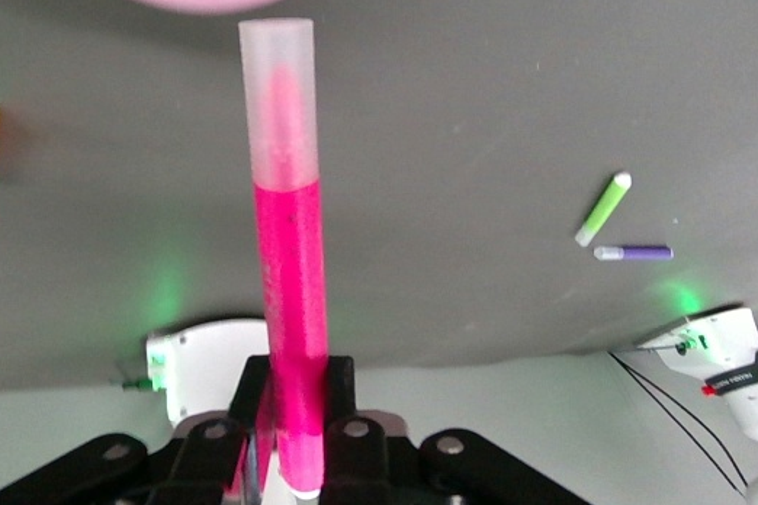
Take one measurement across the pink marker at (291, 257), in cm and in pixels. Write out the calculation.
Real size: about 1.5 cm
Endpoints: (261, 259), (322, 255)
Size in the image = sqrt((322 - 261)^2 + (259 - 255)^2) = 61 px
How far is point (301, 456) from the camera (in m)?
0.159
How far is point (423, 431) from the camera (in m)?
0.968
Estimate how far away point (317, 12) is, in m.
0.302
